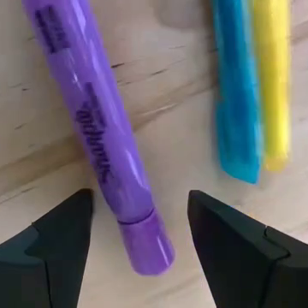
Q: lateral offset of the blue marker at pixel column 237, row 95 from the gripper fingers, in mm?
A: right 31
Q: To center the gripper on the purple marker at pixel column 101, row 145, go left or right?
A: left
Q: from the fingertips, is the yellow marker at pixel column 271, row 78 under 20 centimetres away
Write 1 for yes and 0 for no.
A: 1
